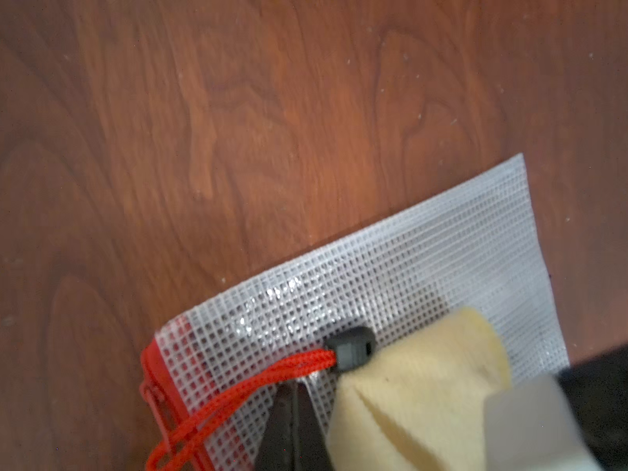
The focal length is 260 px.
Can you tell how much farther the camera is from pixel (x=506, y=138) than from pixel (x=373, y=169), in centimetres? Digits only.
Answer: 2.4
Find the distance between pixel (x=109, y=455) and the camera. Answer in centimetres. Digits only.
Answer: 7.9
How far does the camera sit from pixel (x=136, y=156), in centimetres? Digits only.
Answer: 8.1
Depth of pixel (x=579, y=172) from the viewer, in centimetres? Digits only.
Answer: 15.2
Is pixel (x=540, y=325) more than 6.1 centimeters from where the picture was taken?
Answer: Yes.
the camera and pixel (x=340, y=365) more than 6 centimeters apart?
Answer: Yes.
